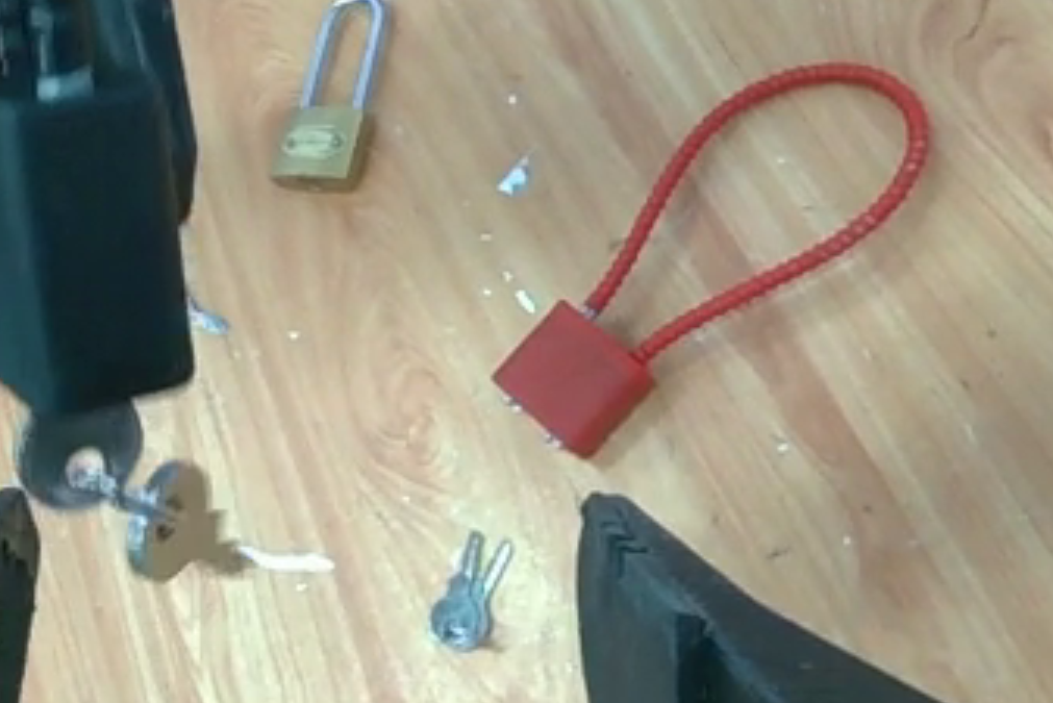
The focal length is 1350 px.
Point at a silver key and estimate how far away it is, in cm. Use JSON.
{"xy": [464, 623], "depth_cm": 37.7}
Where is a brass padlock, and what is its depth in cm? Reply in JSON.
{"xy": [317, 164], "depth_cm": 44.5}
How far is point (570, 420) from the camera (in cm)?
36.7
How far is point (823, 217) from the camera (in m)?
0.372
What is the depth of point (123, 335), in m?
0.131
